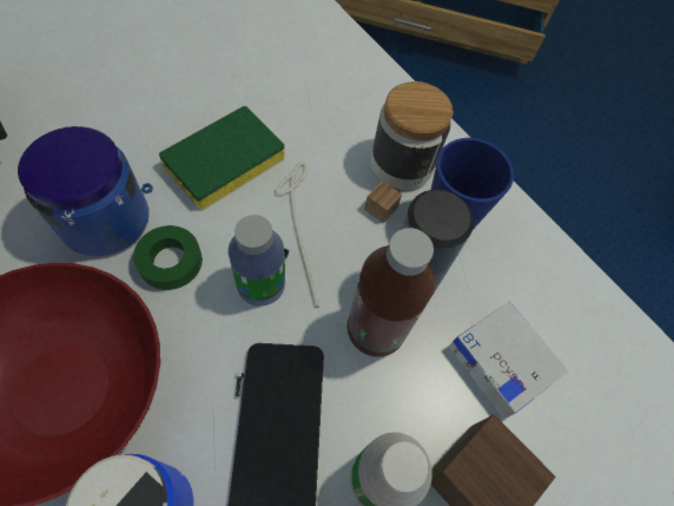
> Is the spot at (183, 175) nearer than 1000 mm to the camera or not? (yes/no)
Yes.
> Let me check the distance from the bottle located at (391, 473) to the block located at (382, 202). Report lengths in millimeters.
275 mm.
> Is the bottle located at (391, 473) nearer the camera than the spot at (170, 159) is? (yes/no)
Yes.
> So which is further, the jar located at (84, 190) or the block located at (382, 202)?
The block.
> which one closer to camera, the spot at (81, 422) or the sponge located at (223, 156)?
The spot at (81, 422).
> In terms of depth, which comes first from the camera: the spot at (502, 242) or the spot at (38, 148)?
The spot at (38, 148).
